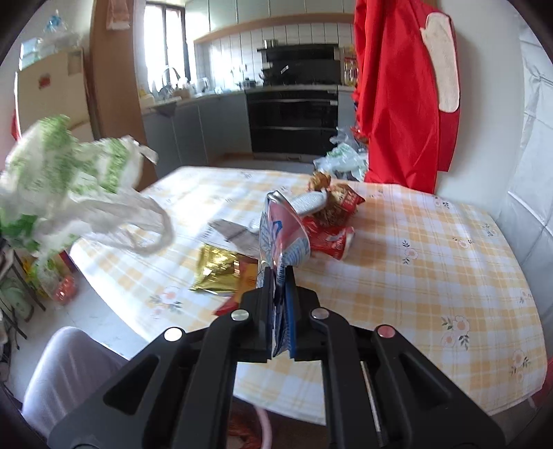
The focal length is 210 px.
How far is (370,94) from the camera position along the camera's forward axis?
17.93 inches

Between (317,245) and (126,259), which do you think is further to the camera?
(126,259)

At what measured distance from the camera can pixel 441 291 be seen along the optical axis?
0.893ft

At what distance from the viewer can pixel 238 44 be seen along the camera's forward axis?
1.985 metres

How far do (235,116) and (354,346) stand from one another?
2326 mm

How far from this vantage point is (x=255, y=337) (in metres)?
0.072

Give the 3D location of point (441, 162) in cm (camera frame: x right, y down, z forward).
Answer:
(45.4, -16.2, 44.1)

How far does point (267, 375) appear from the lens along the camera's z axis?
0.687 ft

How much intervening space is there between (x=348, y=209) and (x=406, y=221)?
0.172 metres

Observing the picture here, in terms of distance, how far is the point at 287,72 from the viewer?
1839mm

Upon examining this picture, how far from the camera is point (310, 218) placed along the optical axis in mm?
388

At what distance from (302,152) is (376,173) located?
5.124 ft

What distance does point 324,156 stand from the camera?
201.1 cm

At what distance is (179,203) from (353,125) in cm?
167.6

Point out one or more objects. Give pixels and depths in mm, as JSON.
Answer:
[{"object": "gold wrapper", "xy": [218, 273], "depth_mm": 328}, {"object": "crushed drink can", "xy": [282, 235], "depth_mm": 120}, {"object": "grey printed paper", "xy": [232, 231], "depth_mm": 367}, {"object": "checked tablecloth", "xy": [432, 263], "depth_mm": 326}, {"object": "red apron", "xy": [401, 86], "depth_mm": 396}, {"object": "silver-grey lid", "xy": [309, 200], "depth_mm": 400}]

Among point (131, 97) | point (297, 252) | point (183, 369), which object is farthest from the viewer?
point (131, 97)

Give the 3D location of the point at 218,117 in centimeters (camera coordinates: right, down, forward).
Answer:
(-62.9, -110.3, 201.6)

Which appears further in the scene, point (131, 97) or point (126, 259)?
point (131, 97)
